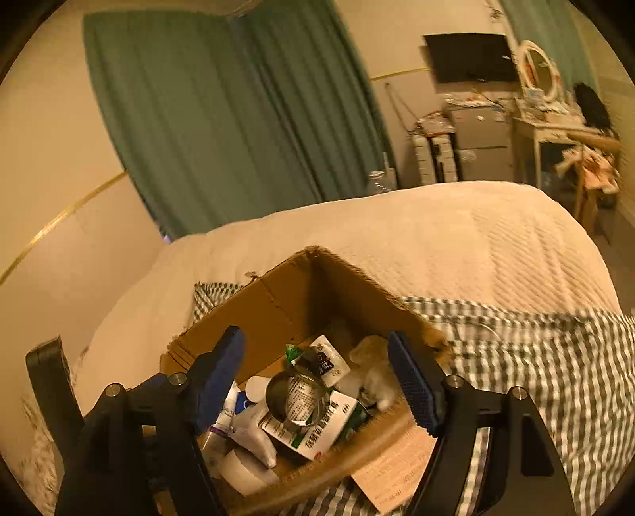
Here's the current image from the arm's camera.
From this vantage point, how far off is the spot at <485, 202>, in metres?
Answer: 0.392 metres
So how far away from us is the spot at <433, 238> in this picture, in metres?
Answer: 0.394 metres
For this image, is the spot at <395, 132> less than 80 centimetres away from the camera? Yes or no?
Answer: No
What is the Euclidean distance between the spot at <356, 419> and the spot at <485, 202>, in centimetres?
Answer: 44.9 centimetres
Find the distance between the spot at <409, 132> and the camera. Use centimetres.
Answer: 170.6 centimetres
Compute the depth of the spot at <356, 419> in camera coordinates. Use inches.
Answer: 7.3 inches
